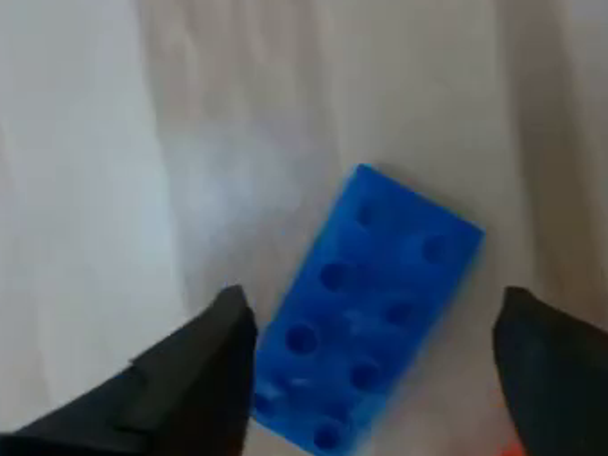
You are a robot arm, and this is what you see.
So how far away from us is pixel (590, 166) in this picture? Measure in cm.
The camera is 13.6cm from pixel (590, 166).
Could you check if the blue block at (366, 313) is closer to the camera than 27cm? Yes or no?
yes
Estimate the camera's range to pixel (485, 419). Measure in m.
Maybe 0.145m.
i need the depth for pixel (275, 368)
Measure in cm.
About 12.6cm.
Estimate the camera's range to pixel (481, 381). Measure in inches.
Estimated at 5.7in.
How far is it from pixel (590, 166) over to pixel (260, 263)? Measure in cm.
roughly 8.4cm
